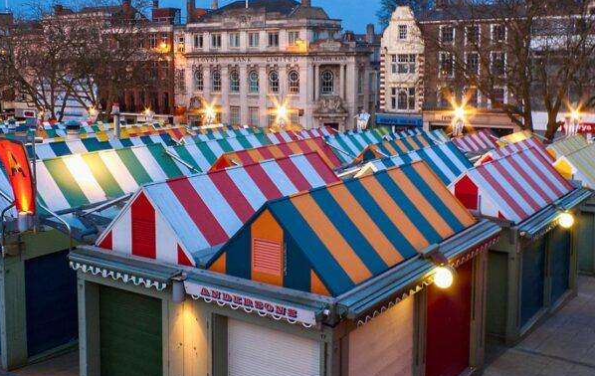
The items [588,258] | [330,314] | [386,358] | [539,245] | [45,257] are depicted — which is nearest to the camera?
[330,314]

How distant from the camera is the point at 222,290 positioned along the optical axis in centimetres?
975

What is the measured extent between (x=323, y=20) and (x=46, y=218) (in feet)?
178

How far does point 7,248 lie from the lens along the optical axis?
12437mm

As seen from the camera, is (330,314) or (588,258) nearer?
(330,314)

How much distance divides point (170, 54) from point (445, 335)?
6174 cm

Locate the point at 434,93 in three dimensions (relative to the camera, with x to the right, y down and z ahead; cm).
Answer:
(1003, -707, 5622)

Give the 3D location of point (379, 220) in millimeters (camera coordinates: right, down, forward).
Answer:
(1205, 474, 11341)

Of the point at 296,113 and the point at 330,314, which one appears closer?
the point at 330,314

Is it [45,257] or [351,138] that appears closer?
[45,257]

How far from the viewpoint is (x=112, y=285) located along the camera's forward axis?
11.1 metres

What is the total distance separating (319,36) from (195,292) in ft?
184

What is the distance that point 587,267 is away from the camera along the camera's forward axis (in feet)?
68.2

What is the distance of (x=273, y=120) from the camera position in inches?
2577

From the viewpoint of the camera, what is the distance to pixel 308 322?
9.07m

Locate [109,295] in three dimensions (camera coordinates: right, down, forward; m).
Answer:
(-2.94, 1.70, 11.54)

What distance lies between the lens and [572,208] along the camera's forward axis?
1684 cm

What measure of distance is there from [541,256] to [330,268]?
8228 millimetres

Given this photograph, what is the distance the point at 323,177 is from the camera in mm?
15533

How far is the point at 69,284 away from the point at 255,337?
5.40m

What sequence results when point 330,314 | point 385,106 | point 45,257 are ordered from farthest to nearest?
point 385,106 > point 45,257 > point 330,314

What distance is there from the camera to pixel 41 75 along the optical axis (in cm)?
5078

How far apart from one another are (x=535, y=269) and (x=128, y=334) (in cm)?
887
